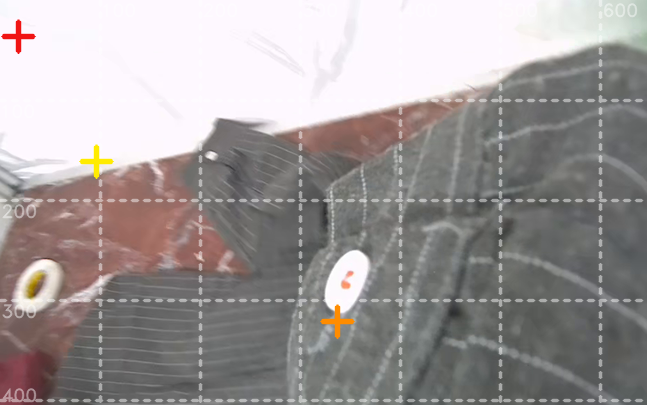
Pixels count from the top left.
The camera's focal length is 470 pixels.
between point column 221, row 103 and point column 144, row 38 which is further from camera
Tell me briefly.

Point column 221, row 103, it's more distant.

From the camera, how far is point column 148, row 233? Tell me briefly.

62.3 cm, roughly.

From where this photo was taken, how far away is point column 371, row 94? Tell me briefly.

It's 59.4 cm away.

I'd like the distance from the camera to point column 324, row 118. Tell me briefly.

The camera is 60.6 cm from point column 324, row 118.

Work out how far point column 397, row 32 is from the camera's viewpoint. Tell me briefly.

The depth is 53.1 cm.

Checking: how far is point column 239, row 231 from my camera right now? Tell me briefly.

Depth: 56.6 cm.

